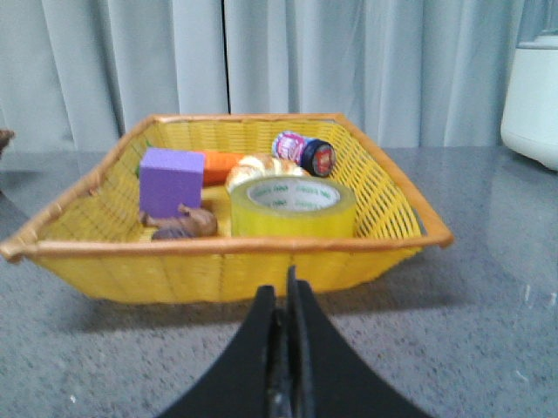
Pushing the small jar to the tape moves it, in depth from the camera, closer
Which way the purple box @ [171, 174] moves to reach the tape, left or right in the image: right.
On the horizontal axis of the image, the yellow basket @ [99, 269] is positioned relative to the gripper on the left.
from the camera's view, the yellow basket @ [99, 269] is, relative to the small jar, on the left.
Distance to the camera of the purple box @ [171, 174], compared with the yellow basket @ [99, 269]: farther.
